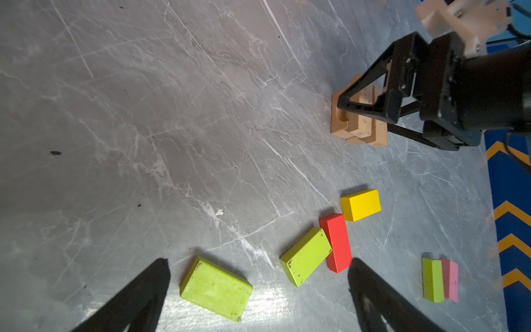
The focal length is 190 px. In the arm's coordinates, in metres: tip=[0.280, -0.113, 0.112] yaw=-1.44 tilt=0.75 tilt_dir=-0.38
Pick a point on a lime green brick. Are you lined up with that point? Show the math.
Lime green brick: at (306, 256)
Spot straight below the gripper: (213, 234)
Gap right in the picture ≈ 0.099 m
Gap up in the picture ≈ -0.026 m
Picture right, in the arm's axes = (cos(yaw), sin(yaw)) = (cos(-1.44), sin(-1.44)) = (0.130, -0.991)
Picture up, in the arm's axes = (-sin(yaw), cos(yaw)) = (0.991, 0.130)
Move = gap right · picture right + gap up · picture up = 0.099 · (0.130, -0.991) + (-0.026) · (0.991, 0.130) = (-0.013, -0.101) m
New position = tip + move = (0.280, -0.113) + (-0.013, -0.101) = (0.267, -0.214) m
Length of the move = √((-0.013)² + (-0.101)²) = 0.102 m
Lined up (within 0.02 m)? 0.102 ≥ 0.02, so no
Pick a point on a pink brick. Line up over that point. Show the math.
Pink brick: at (450, 280)
Spot straight below the gripper: (213, 234)
Gap right in the picture ≈ 0.408 m
Gap up in the picture ≈ -0.098 m
Picture right, in the arm's axes = (cos(yaw), sin(yaw)) = (cos(-1.44), sin(-1.44)) = (0.130, -0.991)
Picture up, in the arm's axes = (-sin(yaw), cos(yaw)) = (0.991, 0.130)
Move = gap right · picture right + gap up · picture up = 0.408 · (0.130, -0.991) + (-0.098) · (0.991, 0.130) = (-0.044, -0.417) m
New position = tip + move = (0.280, -0.113) + (-0.044, -0.417) = (0.236, -0.530) m
Length of the move = √((-0.044)² + (-0.417)²) = 0.419 m
Lined up before the move (within 0.02 m)? 0.419 ≥ 0.02, so no
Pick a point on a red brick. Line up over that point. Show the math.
Red brick: at (336, 243)
Spot straight below the gripper: (213, 234)
Gap right in the picture ≈ 0.146 m
Gap up in the picture ≈ -0.017 m
Picture right, in the arm's axes = (cos(yaw), sin(yaw)) = (cos(-1.44), sin(-1.44)) = (0.130, -0.991)
Picture up, in the arm's axes = (-sin(yaw), cos(yaw)) = (0.991, 0.130)
Move = gap right · picture right + gap up · picture up = 0.146 · (0.130, -0.991) + (-0.017) · (0.991, 0.130) = (0.002, -0.147) m
New position = tip + move = (0.280, -0.113) + (0.002, -0.147) = (0.282, -0.260) m
Length of the move = √(0.002² + (-0.147)²) = 0.147 m
Lined up before the move (within 0.02 m)? 0.147 ≥ 0.02, so no
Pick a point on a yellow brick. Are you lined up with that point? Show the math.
Yellow brick: at (360, 205)
Spot straight below the gripper: (213, 234)
Gap right in the picture ≈ 0.194 m
Gap up in the picture ≈ 0.025 m
Picture right, in the arm's axes = (cos(yaw), sin(yaw)) = (cos(-1.44), sin(-1.44)) = (0.130, -0.991)
Picture up, in the arm's axes = (-sin(yaw), cos(yaw)) = (0.991, 0.130)
Move = gap right · picture right + gap up · picture up = 0.194 · (0.130, -0.991) + 0.025 · (0.991, 0.130) = (0.050, -0.189) m
New position = tip + move = (0.280, -0.113) + (0.050, -0.189) = (0.330, -0.302) m
Length of the move = √(0.050² + (-0.189)²) = 0.196 m
Lined up (within 0.02 m)? 0.196 ≥ 0.02, so no
